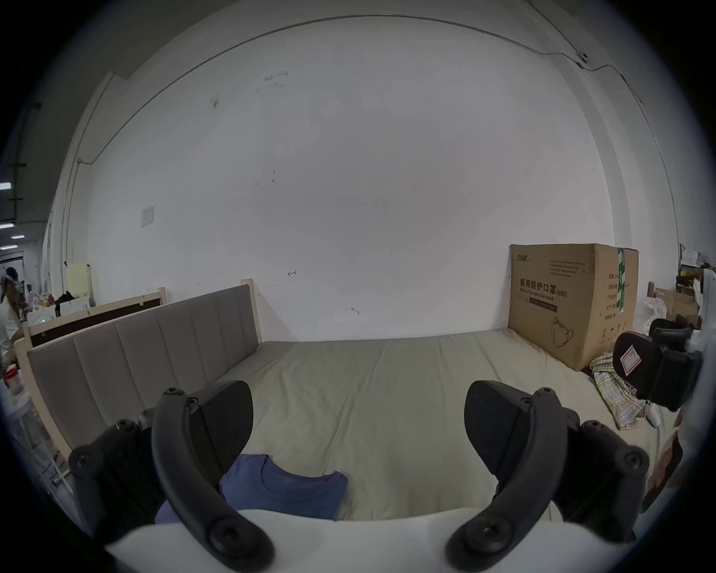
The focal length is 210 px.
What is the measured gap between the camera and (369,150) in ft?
3.242

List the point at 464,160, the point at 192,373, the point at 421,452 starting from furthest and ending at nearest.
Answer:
the point at 464,160 > the point at 192,373 > the point at 421,452

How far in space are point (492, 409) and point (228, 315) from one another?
1.048 metres

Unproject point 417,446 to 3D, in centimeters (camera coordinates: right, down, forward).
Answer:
(14.0, 38.0, 40.2)

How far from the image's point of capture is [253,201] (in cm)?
107.3

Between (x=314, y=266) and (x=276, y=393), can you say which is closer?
(x=276, y=393)

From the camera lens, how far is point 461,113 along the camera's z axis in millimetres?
889

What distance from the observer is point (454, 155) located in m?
0.949

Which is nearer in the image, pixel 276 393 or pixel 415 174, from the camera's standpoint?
pixel 276 393

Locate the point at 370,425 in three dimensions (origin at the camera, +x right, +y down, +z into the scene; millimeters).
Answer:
(32, 373, 497)

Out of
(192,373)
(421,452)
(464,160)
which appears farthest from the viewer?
(464,160)

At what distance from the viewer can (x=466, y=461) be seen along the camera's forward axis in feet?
1.063

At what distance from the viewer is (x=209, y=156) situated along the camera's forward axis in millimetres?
1043

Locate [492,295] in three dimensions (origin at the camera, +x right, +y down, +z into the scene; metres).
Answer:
(0.763, 0.046, 1.058)

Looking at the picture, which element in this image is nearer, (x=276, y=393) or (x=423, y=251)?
(x=276, y=393)

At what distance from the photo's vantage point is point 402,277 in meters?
1.080

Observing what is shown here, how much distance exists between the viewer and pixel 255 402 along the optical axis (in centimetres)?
59.1

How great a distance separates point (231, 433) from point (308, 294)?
108.8 cm

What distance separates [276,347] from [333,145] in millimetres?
1160

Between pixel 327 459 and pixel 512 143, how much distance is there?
1.727m

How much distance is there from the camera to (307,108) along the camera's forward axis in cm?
96.3

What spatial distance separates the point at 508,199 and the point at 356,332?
117.4 centimetres

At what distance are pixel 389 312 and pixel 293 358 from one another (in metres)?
0.543
